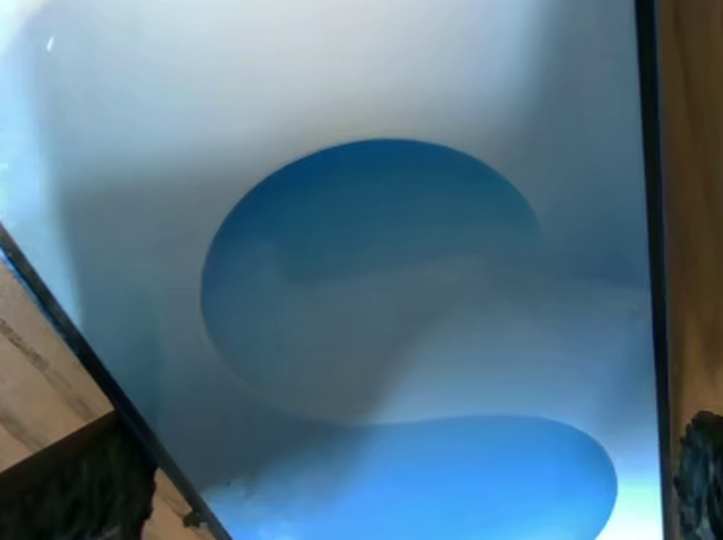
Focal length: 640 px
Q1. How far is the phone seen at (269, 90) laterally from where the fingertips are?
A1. 15mm to the left

